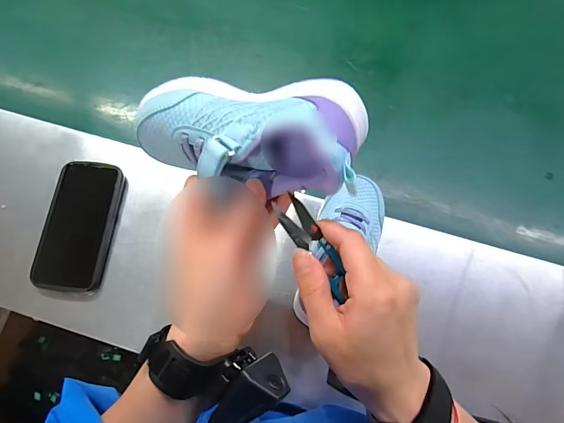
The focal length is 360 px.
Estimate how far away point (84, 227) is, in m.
0.440
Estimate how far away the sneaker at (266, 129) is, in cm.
26.5
